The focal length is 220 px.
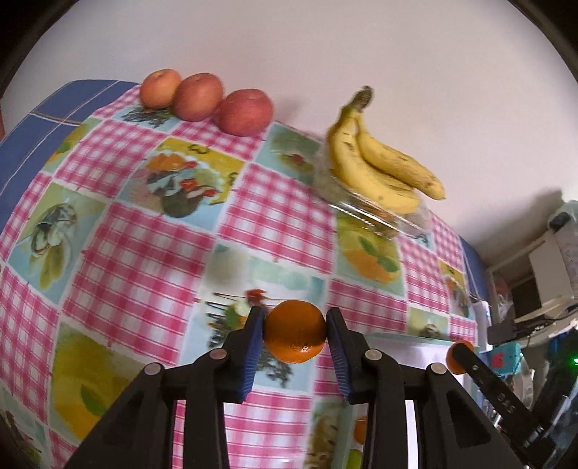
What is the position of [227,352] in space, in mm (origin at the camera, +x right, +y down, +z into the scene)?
(-24, 36, 73)

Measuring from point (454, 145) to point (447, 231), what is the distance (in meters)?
0.20

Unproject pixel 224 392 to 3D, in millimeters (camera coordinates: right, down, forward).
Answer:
(-22, 45, 59)

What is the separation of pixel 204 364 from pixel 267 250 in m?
0.15

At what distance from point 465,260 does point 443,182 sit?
0.655 ft

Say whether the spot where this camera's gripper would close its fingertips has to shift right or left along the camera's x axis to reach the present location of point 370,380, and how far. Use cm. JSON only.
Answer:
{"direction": "right", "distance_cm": 2.6}

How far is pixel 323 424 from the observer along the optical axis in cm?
16.4

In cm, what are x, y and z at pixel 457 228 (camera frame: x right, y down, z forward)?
(42.2, -6.5, 45.1)

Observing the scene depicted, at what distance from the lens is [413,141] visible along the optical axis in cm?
31.2

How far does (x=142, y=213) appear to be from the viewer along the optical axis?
17.6 centimetres

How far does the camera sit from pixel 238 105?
0.772 feet

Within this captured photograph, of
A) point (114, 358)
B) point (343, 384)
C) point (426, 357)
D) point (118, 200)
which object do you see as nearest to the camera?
point (343, 384)

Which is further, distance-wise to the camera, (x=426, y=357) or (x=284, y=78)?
(x=284, y=78)

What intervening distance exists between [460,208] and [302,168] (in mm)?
390

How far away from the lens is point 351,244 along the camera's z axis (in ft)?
0.87

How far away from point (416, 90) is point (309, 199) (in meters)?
0.26

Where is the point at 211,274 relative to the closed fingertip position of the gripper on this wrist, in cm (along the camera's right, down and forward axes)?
(-7.1, -1.7, 5.5)

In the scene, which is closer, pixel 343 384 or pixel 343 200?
pixel 343 384

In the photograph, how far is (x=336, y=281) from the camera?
0.756ft

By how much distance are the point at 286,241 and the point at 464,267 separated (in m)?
0.44

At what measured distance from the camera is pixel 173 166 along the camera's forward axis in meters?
0.21

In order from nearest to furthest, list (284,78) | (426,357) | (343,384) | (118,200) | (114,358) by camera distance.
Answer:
(343,384)
(114,358)
(118,200)
(426,357)
(284,78)

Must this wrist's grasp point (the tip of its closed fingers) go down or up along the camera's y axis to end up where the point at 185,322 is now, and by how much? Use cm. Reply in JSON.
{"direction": "down", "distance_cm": 2.1}

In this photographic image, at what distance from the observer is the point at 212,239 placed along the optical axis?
197 millimetres

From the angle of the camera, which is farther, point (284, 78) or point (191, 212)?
point (284, 78)

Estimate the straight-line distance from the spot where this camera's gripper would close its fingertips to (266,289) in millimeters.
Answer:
74

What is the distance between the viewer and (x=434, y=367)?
0.197ft
